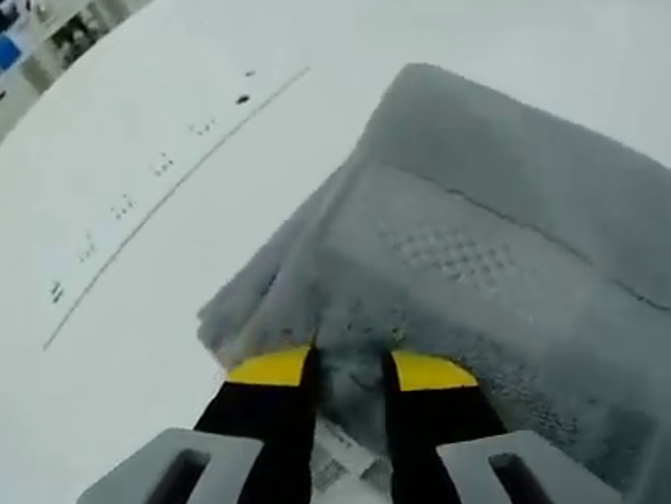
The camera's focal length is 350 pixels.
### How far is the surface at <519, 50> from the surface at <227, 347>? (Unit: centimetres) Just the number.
25.3

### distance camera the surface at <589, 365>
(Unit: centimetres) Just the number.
8.6

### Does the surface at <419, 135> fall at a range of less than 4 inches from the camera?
No

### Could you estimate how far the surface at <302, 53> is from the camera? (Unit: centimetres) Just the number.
23.9

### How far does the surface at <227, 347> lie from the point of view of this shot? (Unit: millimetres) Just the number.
132

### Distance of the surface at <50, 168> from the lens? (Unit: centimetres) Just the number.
28.2

